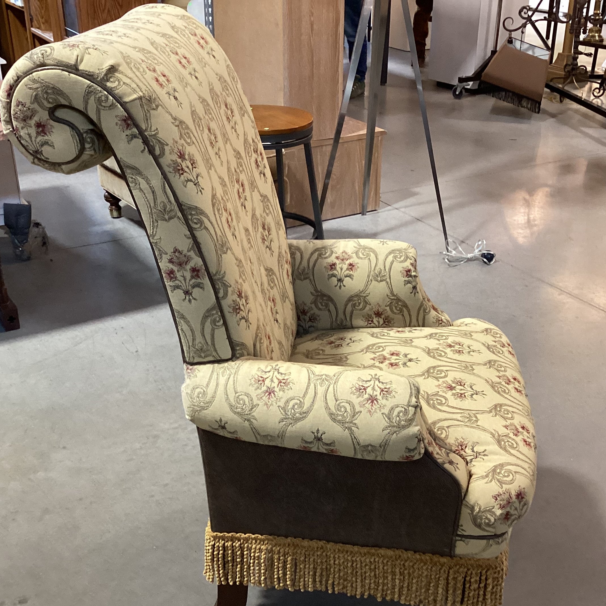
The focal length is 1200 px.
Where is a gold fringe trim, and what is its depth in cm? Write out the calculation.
Location: (356, 571)
Edge pixels: (205, 554), (502, 585)
Size in the image = sqrt((502 - 205)^2 + (585 - 554)^2) = 299 px
Actual size: about 53.1 cm
Depth = focal length * actual size / size in the image = 1200 * 53.1 / 299 = 213.1 cm
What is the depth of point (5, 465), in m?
2.761
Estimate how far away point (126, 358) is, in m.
3.256
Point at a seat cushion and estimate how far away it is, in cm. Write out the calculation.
Location: (458, 411)
Edge pixels: (393, 330), (528, 503)
Size in the image = sqrt((528 - 393)^2 + (503 - 330)^2) = 219 px
Actual size: about 41.5 cm
Depth = focal length * actual size / size in the image = 1200 * 41.5 / 219 = 227.4 cm
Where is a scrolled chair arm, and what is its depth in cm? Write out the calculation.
Location: (316, 409)
Edge pixels: (184, 384), (464, 461)
Size in the image = sqrt((464 - 184)^2 + (461 - 384)^2) = 290 px
Actual size: about 47.9 cm
Depth = focal length * actual size / size in the image = 1200 * 47.9 / 290 = 198.2 cm
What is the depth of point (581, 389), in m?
3.122
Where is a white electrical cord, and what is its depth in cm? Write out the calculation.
Location: (464, 257)
Edge pixels: (442, 252), (495, 255)
Size in the image = sqrt((495 - 442)^2 + (255 - 252)^2) = 53 px
Actual size: about 17.6 cm
Depth = focal length * actual size / size in the image = 1200 * 17.6 / 53 = 398.5 cm
